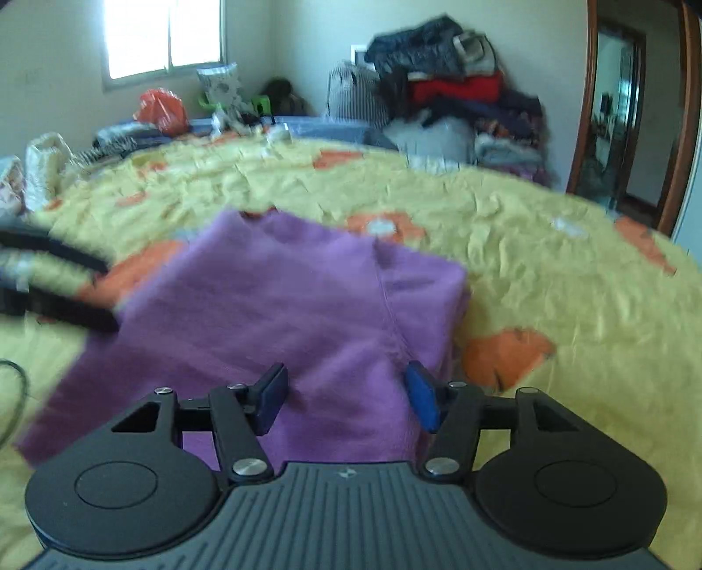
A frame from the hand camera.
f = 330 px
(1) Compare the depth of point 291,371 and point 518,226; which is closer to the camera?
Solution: point 291,371
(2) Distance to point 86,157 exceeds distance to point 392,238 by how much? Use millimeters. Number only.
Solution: 437
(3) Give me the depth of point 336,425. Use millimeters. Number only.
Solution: 125
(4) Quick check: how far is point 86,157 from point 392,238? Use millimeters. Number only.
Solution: 1094
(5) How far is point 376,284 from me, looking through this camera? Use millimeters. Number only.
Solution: 218
